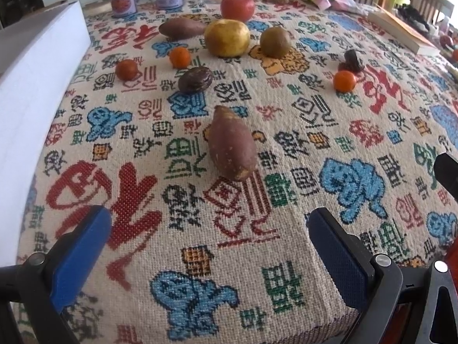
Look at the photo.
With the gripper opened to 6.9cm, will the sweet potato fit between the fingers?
Yes.
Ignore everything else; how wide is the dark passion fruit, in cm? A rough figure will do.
My estimate is 4cm.
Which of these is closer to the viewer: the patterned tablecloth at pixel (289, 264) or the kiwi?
Should be the patterned tablecloth.
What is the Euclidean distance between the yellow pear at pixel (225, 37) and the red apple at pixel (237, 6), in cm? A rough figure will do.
About 14cm apart.
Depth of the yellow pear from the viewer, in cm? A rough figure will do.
Looks like 30cm.
